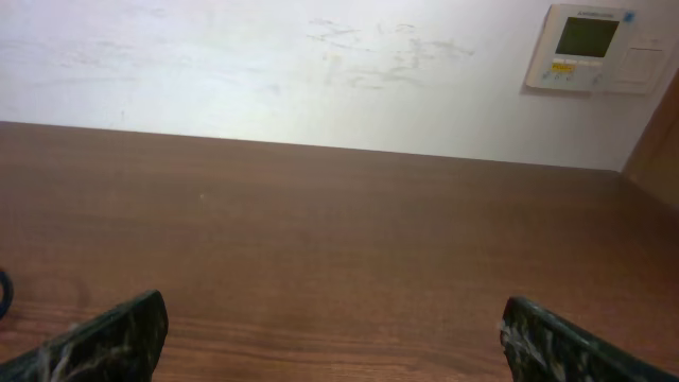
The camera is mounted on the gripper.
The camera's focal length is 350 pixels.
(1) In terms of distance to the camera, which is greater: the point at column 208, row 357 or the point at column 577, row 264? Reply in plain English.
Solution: Seen from the camera, of the point at column 208, row 357 and the point at column 577, row 264 the further one is the point at column 577, row 264.
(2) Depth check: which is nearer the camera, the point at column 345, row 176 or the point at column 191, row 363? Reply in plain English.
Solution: Between the point at column 345, row 176 and the point at column 191, row 363, the one more in the foreground is the point at column 191, row 363.
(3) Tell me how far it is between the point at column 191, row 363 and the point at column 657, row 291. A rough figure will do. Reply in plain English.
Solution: Taking depth into account, the point at column 191, row 363 and the point at column 657, row 291 are 469 mm apart.
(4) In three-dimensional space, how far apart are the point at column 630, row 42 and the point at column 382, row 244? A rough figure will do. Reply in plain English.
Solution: The direct distance between the point at column 630, row 42 and the point at column 382, row 244 works out to 520 mm.
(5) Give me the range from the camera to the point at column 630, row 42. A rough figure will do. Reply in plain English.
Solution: The point at column 630, row 42 has a depth from the camera of 535 mm.
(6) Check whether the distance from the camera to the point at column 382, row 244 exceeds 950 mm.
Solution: nope
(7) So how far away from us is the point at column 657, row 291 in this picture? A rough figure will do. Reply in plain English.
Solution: From where the picture was taken, the point at column 657, row 291 is about 368 mm away.
